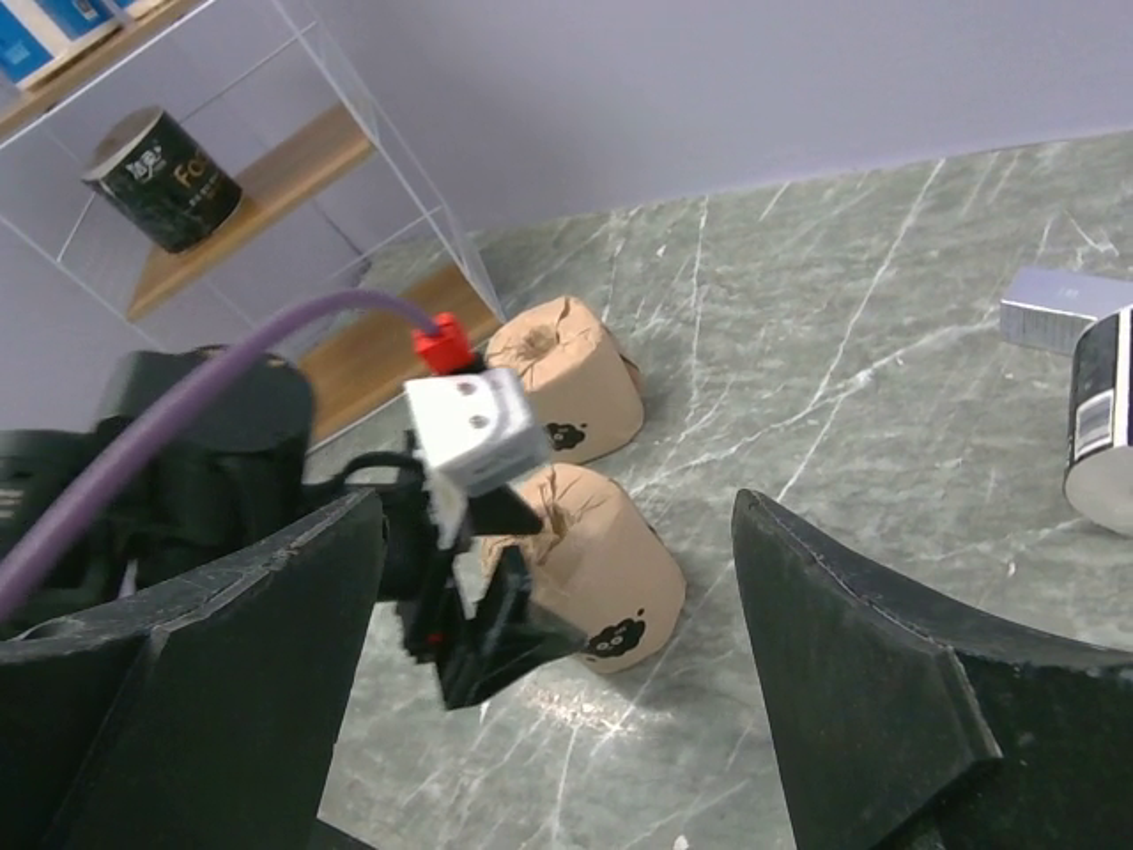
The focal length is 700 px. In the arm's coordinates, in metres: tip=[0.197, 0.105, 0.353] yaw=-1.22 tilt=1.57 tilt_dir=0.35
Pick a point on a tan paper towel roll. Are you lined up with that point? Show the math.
Tan paper towel roll: pixel (579, 381)
Where the gripper would land if lowered straight down: (843, 813)
Offset right in the image: about -0.122 m
Offset up in the image: about 0.300 m
Image right, in the arm's axes = (cos(yaw), sin(yaw)) = (cos(-1.22), sin(-1.22)) = (0.344, -0.939)
Image up, in the arm's axes = (-sin(yaw), cos(yaw)) = (0.939, 0.344)
Move = offset right * image right + offset up * image up = -0.122 * (0.344, -0.939) + 0.300 * (0.939, 0.344) = (0.240, 0.218) m
Goal = tip + move = (0.197, 0.105) + (0.240, 0.218) = (0.437, 0.323) m
Length of the move = sqrt(0.240^2 + 0.218^2) = 0.324 m
Lined up (within 0.02 m)? 0.324 >= 0.02, so no
